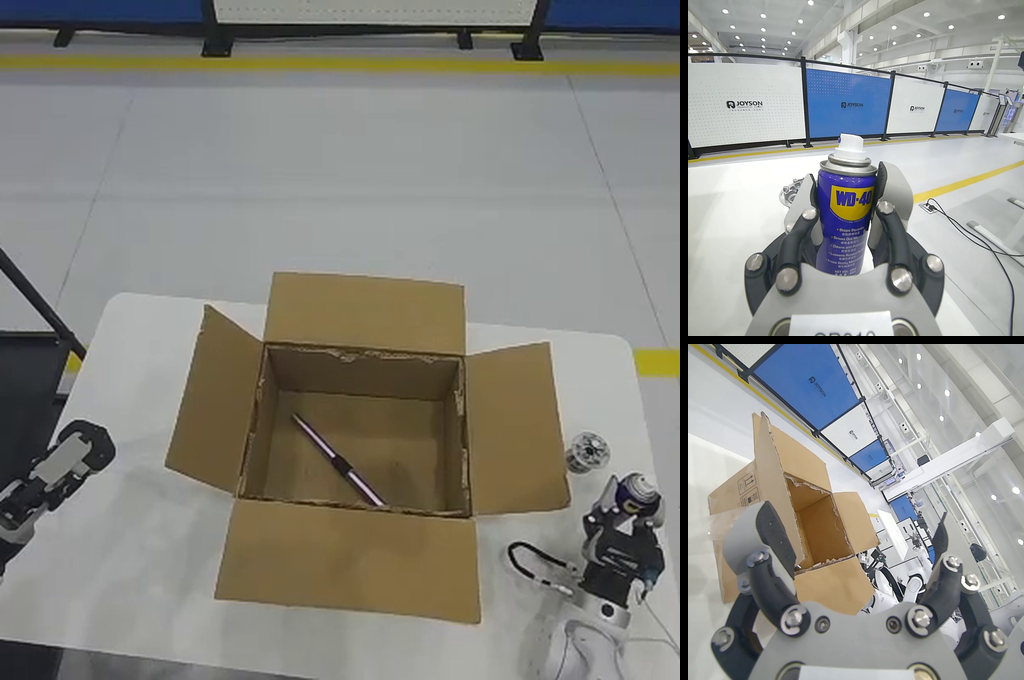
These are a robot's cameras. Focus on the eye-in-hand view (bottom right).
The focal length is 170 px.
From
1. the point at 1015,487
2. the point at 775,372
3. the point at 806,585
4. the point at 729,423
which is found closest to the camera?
the point at 806,585

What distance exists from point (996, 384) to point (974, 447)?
71.18 inches

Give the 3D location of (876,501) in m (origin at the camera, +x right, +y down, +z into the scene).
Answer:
(0.705, -0.357, 5.632)

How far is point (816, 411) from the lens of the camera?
270.8 centimetres

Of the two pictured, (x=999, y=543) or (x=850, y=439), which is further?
(x=999, y=543)

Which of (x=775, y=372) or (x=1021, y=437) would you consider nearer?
(x=775, y=372)

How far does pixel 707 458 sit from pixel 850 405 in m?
3.020

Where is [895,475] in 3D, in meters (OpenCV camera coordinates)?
(1.435, -1.315, 6.086)

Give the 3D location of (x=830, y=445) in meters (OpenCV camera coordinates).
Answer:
(-0.553, -1.449, 3.634)

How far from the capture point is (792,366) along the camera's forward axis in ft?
6.436

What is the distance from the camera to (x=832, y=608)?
31.3 centimetres

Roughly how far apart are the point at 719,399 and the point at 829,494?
167.2 centimetres

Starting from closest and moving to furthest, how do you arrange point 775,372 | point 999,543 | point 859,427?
1. point 775,372
2. point 859,427
3. point 999,543

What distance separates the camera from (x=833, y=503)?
54.4 centimetres

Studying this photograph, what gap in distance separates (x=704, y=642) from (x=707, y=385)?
1946 mm

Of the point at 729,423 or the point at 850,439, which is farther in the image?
the point at 850,439

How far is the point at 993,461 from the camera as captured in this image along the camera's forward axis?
5.397 metres

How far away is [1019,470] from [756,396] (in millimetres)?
6618

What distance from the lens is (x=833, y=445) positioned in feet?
12.039

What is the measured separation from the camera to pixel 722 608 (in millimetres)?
307

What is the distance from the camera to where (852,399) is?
2.758m

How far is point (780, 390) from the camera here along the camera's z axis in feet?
7.193
